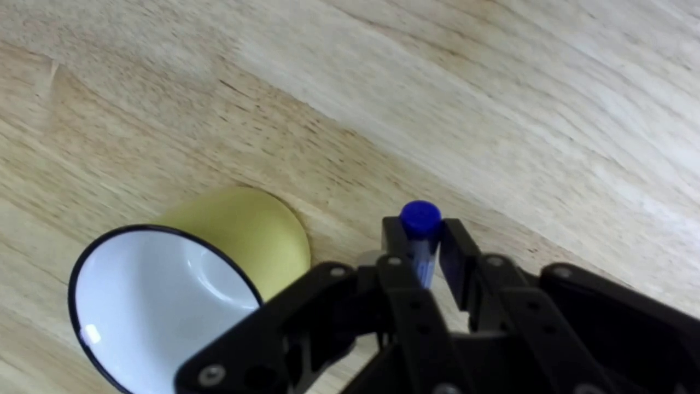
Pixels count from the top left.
[INFO] closer to camera (the point at (x=33, y=37) vs the marker @ (x=421, y=238)): The marker @ (x=421, y=238).
[INFO] closer one (the point at (x=237, y=314), the point at (x=518, y=98)): The point at (x=518, y=98).
[INFO] the point at (x=565, y=202) depth value: 21.5 cm.
[INFO] which nearer the point at (x=146, y=180) or the point at (x=614, y=215): The point at (x=614, y=215).
[INFO] the point at (x=299, y=169) z-depth: 23.6 cm.
[INFO] line length the point at (x=518, y=98) to the marker @ (x=421, y=238): 9.6 cm.
